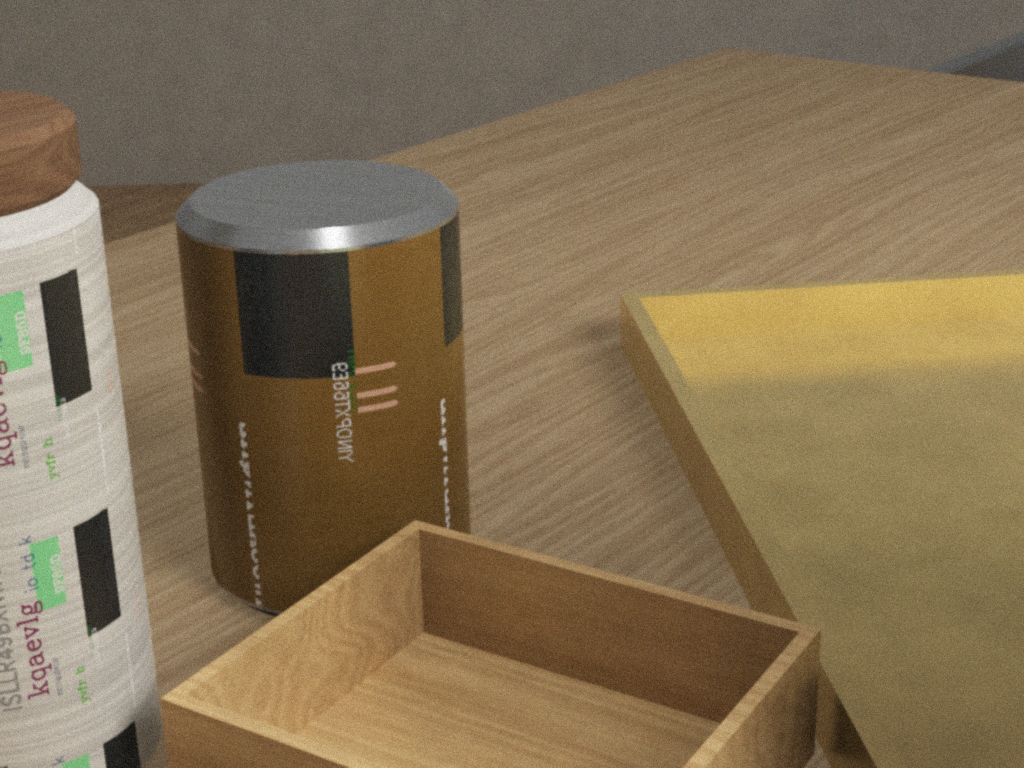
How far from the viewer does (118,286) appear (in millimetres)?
713

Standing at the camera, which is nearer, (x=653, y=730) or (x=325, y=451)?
(x=653, y=730)

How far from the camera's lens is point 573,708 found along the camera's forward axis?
40.1 cm

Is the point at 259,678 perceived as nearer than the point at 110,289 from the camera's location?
Yes

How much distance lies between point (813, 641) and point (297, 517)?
13.8 centimetres

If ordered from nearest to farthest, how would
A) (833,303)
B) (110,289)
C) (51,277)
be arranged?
(51,277) → (833,303) → (110,289)

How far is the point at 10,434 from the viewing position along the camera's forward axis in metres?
0.328

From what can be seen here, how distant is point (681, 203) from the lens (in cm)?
81.0

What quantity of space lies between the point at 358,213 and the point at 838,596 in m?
0.164

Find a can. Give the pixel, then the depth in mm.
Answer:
(323, 367), 415 mm

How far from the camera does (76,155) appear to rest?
335mm

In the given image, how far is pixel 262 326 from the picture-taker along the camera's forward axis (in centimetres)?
41.2

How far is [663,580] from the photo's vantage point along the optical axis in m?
0.464

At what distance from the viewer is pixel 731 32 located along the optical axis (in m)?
3.287

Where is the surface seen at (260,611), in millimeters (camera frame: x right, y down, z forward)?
(-68, 62, 453)

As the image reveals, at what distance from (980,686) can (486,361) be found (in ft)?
0.860

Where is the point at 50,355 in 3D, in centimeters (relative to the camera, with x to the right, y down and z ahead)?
(-9.1, -0.6, 32.9)

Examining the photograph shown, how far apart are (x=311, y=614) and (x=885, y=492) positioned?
199mm
